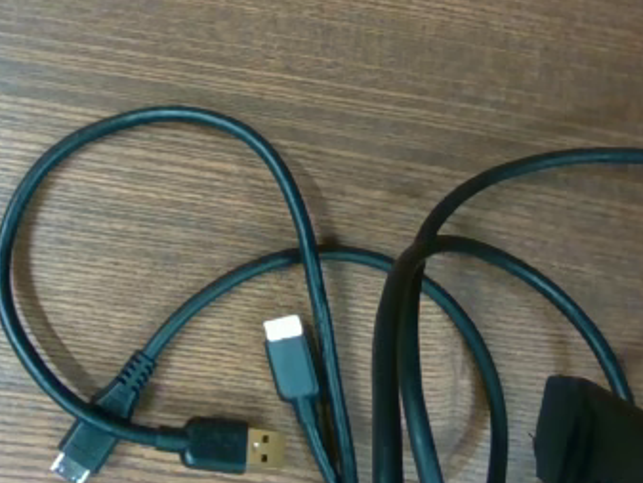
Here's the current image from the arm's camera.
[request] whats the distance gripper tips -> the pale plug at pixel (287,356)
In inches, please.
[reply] 4.4 inches
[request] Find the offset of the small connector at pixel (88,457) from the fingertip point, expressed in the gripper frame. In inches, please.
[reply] left 2.1 inches; down 3.5 inches; forward 2.7 inches
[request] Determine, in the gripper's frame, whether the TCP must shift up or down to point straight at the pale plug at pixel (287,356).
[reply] down
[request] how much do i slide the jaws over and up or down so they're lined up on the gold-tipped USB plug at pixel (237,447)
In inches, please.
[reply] left 0.2 inches; down 3.4 inches
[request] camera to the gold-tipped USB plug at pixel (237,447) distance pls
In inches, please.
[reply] 7.6 inches
